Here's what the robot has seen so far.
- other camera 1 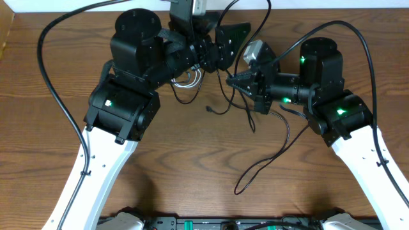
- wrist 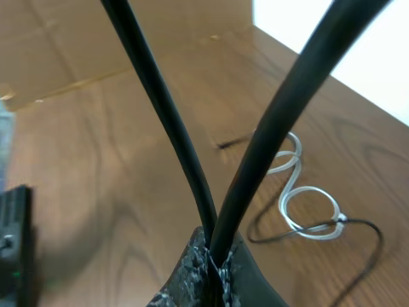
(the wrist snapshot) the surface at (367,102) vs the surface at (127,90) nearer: The surface at (367,102)
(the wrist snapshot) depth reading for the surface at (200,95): 708 mm
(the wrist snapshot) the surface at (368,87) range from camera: 587 mm
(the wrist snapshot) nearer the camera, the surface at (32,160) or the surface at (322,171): The surface at (322,171)
